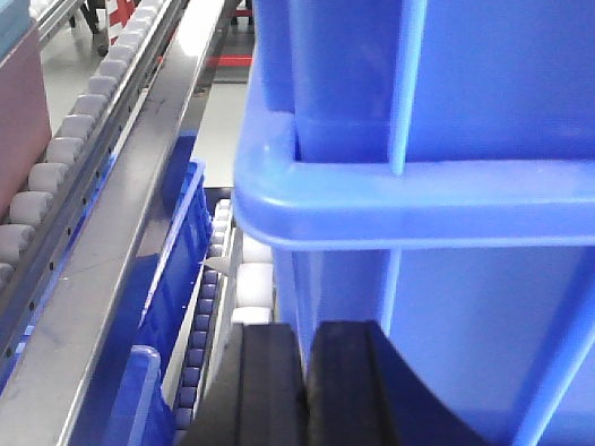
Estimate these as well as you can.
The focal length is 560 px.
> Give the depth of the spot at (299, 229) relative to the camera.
roughly 15.0 centimetres
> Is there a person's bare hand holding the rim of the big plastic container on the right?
No, there is no hand on the container's rim.
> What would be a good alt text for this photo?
A gripper's dark fingers in front of a large blue plastic container beside a metal roller conveyor.
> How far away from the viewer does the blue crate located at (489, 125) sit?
roughly 15.1 centimetres
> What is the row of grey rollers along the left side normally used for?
Rollers like these are normally used to move boxes or other goods along a conveyor.
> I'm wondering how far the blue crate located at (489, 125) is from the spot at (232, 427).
roughly 10.7 centimetres
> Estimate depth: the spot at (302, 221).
roughly 14.8 centimetres
